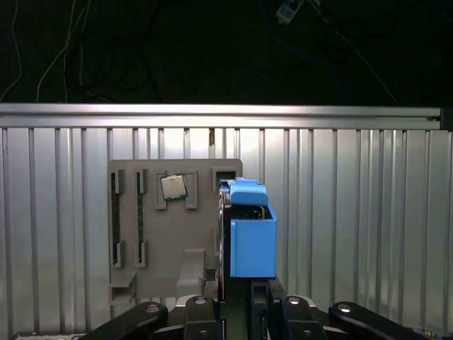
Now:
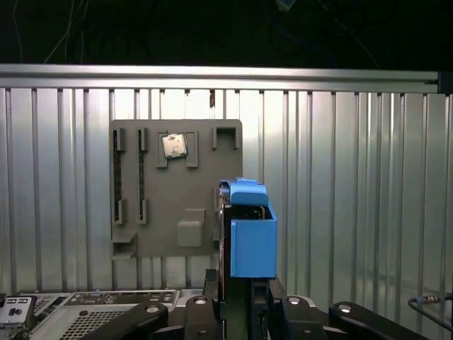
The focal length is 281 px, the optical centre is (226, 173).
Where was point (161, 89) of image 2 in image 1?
[159, 128]
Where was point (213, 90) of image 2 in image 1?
[212, 128]
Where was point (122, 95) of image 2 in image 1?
[120, 134]
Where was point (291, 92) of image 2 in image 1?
[292, 130]
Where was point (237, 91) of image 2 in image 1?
[237, 129]
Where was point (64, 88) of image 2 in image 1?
[61, 128]
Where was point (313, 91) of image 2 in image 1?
[315, 129]
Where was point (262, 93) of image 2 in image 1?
[262, 131]
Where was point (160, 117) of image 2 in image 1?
[159, 157]
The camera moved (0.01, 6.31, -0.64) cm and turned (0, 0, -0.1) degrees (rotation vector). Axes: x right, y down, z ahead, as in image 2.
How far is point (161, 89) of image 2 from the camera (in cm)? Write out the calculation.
Same point in image 1: (159, 128)
Lens distortion: small
With the camera's turn undone = (159, 128) rotated by (0, 0, 0.1) degrees = (159, 128)
Parallax in y = 128 − 89 = 39 px
Pixels from centre = 128 − 173 = -45 px
Depth = (focal length × move down − pixels from centre × move ahead) / parallax = (281 × 6.31 − (-45) × (-0.64)) / 39 = (1773.11 − 28.8) / 39 = 1744.31 / 39 = 44.7 cm
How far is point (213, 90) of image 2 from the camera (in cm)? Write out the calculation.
Same point in image 1: (212, 128)
Lens distortion: small
With the camera's turn undone = (212, 128) rotated by (0, 0, 0.1) degrees = (212, 128)
Parallax in y = 128 − 90 = 38 px
Pixels from centre = 128 − 173 = -45 px
Depth = (focal length × move down − pixels from centre × move ahead) / parallax = (281 × 6.31 − (-45) × (-0.64)) / 38 = (1773.11 − 28.8) / 38 = 1744.31 / 38 = 45.9 cm
